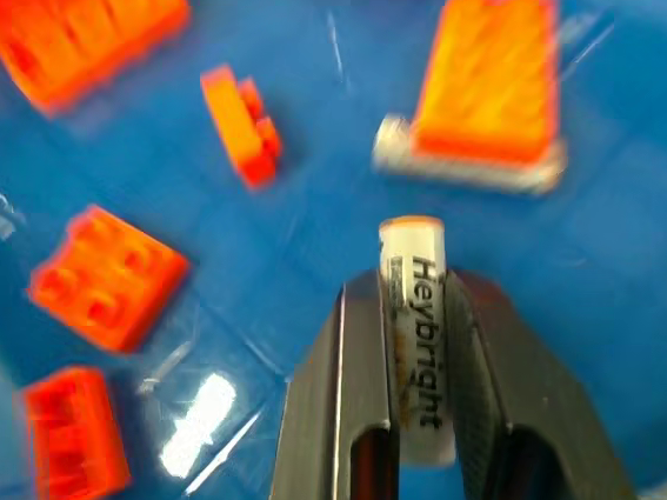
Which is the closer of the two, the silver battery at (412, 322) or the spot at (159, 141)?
Should be the silver battery at (412, 322).

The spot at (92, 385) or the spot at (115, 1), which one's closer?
Looks like the spot at (92, 385).

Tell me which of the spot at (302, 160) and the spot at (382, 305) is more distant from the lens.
The farther one is the spot at (302, 160).

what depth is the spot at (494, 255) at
The spot at (494, 255) sits about 11.9 centimetres away.

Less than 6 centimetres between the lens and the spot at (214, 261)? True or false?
False

